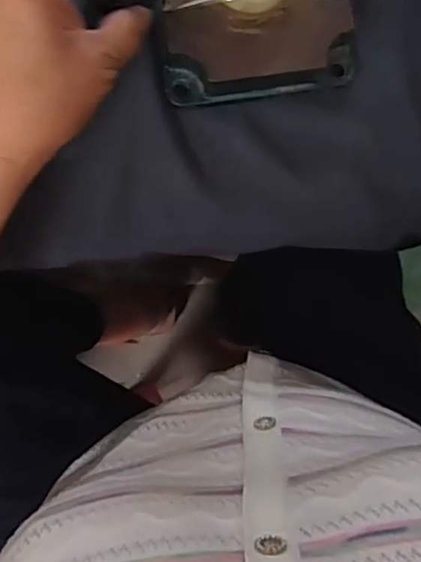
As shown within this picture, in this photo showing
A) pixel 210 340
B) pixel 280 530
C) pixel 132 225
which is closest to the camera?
pixel 280 530

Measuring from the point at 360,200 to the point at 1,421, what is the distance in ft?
1.10

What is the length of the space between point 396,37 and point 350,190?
99mm

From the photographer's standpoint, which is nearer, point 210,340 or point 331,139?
point 331,139

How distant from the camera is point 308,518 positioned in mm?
259

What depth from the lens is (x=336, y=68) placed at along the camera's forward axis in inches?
14.05

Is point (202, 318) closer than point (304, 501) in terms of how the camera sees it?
No

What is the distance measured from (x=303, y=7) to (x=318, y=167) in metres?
0.09

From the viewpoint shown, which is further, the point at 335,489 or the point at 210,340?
the point at 210,340

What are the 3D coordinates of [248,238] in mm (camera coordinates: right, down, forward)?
(22, -26, 351)

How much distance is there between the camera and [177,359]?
84.4 cm

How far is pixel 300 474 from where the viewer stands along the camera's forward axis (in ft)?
0.95

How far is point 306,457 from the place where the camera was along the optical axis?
0.993ft

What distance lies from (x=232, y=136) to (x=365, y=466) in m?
0.19

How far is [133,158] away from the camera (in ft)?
1.13

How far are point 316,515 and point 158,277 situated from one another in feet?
1.93

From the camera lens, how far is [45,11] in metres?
0.24

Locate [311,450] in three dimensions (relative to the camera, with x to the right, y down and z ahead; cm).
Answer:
(4.9, 8.2, 31.0)

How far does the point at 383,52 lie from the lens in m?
0.36

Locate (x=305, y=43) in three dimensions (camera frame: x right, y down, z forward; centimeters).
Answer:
(5.5, -13.7, 32.7)

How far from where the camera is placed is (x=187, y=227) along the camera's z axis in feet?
1.12

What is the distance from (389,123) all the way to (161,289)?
51.7 centimetres

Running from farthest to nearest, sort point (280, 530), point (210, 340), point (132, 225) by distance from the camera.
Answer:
point (210, 340), point (132, 225), point (280, 530)
